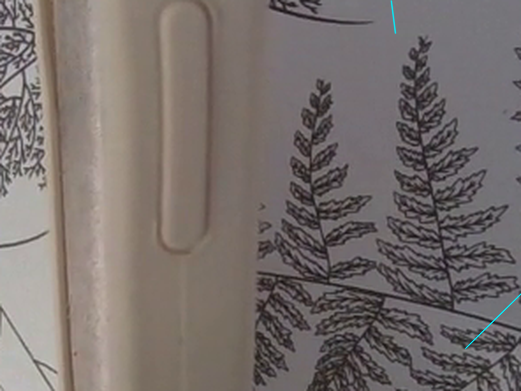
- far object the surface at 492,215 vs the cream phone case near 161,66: The surface at 492,215.
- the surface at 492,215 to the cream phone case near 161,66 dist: 8.6 cm.
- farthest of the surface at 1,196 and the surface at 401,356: The surface at 1,196.
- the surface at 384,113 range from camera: 13.0 cm.
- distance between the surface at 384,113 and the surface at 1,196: 8.0 cm.
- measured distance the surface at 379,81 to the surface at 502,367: 5.1 cm.
